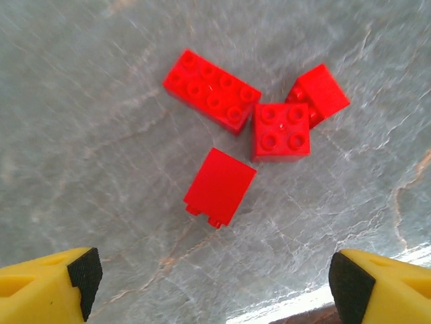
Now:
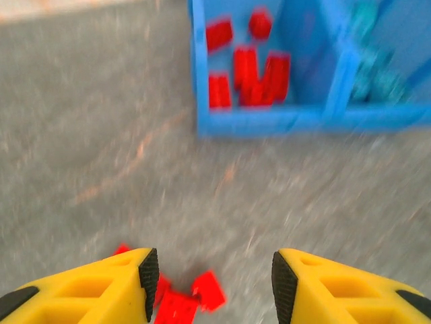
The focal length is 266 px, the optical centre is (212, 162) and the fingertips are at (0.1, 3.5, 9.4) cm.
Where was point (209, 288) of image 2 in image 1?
[321, 90]
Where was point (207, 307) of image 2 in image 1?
[321, 112]
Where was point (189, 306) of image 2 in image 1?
[297, 110]
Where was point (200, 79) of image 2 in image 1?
out of view
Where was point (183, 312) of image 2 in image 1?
[291, 120]
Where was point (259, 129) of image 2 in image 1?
out of view
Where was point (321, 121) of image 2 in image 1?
out of view
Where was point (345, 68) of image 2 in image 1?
out of view
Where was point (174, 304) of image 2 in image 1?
[275, 115]
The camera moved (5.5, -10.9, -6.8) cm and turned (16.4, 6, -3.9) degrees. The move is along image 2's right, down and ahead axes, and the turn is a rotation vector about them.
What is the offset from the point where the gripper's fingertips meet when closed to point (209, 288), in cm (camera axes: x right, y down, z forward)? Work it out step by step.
Match in image 1: (321, 90)
Lens distortion: small
Corrected for the turn = (321, 90) rotated by (-16.4, -6, 3.9) degrees = (289, 175)
Shift in y = 175 - 288 = -113 px
Pixels from centre = 175 - 162 = 13 px
Depth = (focal length * move down - pixels from centre * move ahead) / shift = (266 * (-10.9) - 13 * (-6.8)) / (-113) = (-2899.4 - (-88.4)) / (-113) = -2811 / (-113) = 24.9 cm
Right of the camera = (x - centre x) * depth / focal length = (209 - 212) * 24.9 / 266 = -0.3 cm
Down from the camera = (y - centre y) * depth / focal length = (288 - 162) * 24.9 / 266 = 11.8 cm
Offset = (right, down, depth) - fingertips = (-0.3, 11.8, 24.9) - (0.1, 3.5, 9.4) = (-0.4, 8.3, 15.5) cm
Between the fingers? no
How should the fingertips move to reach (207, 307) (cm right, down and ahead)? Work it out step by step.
Match in image 1: (321, 112)
Lens distortion: small
Corrected for the turn = (321, 112) rotated by (-16.4, -6, 3.9) degrees = (289, 195)
Shift in y = 195 - 307 = -112 px
Pixels from centre = 195 - 162 = 33 px
Depth = (focal length * move down - pixels from centre * move ahead) / shift = (266 * (-10.9) - 33 * (-6.8)) / (-112) = (-2899.4 - (-224.4)) / (-112) = -2675 / (-112) = 23.9 cm
Right of the camera = (x - centre x) * depth / focal length = (207 - 212) * 23.9 / 266 = -0.4 cm
Down from the camera = (y - centre y) * depth / focal length = (307 - 162) * 23.9 / 266 = 13.0 cm
Offset = (right, down, depth) - fingertips = (-0.4, 13.0, 23.9) - (0.1, 3.5, 9.4) = (-0.5, 9.5, 14.5) cm
Between the fingers? no
